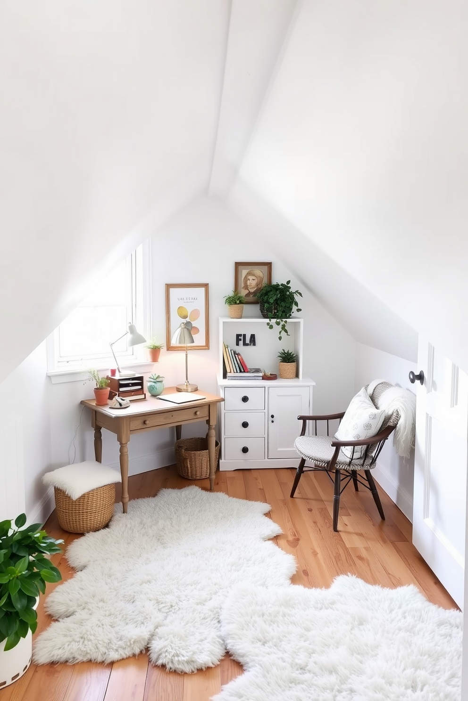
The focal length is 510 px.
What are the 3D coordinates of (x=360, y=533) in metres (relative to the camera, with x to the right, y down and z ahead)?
(0.79, 1.14, 3.17)

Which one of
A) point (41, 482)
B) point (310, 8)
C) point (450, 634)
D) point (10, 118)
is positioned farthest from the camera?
point (41, 482)

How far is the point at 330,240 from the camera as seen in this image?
248cm

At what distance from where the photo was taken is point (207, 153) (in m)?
2.85

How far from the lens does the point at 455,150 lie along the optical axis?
1.01 metres

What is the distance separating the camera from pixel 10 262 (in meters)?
1.22

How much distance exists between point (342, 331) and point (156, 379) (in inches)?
69.1

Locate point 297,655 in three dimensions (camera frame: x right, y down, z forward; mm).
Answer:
(259, 1235, 2068)

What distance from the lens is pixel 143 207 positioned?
2.57 m

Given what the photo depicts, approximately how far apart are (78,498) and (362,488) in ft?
6.98

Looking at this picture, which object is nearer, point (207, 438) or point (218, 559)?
point (218, 559)

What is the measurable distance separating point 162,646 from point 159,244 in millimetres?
3022

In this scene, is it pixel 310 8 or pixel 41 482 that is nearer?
pixel 310 8

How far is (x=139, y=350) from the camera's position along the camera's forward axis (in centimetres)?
424

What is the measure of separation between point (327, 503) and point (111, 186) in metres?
2.79

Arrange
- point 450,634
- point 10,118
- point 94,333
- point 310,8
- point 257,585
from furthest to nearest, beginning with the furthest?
point 94,333, point 257,585, point 450,634, point 310,8, point 10,118

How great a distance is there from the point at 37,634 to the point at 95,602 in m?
0.28

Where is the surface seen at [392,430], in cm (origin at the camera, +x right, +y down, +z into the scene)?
(99, 50, 320)

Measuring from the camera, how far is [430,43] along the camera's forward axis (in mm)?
886

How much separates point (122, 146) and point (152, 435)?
3.19m

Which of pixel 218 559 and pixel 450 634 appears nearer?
pixel 450 634

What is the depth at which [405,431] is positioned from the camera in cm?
311

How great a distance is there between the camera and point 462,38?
0.82 m
